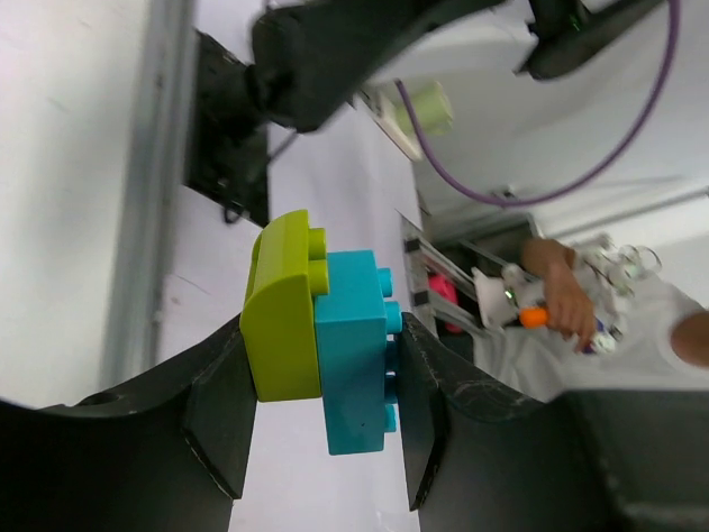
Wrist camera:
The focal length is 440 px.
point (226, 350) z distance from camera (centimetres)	10.3
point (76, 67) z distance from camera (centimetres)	34.4
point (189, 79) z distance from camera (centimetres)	44.5
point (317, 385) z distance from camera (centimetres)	12.8
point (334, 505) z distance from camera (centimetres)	45.6
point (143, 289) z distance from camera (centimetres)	33.8
